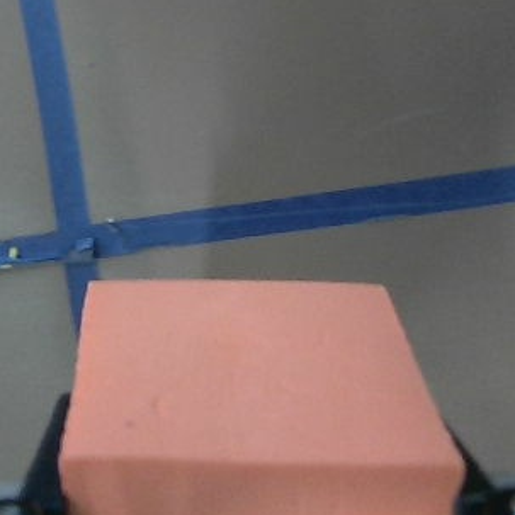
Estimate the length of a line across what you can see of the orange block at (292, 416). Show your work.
Actual span ≈ 5.8 cm
Edge pixels: (68, 416), (437, 416)
Apparent span = 437 − 68 = 369 px
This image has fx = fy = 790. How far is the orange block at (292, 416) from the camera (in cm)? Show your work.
Depth = focal length × actual span / apparent span = 790 × 5.8 / 369 = 12.4 cm
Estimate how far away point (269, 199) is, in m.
0.219
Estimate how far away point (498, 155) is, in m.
0.212
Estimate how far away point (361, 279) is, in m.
0.219
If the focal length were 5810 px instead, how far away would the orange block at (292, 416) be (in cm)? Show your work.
Depth = focal length × actual span / apparent span = 5810 × 5.8 / 369 = 91.3 cm
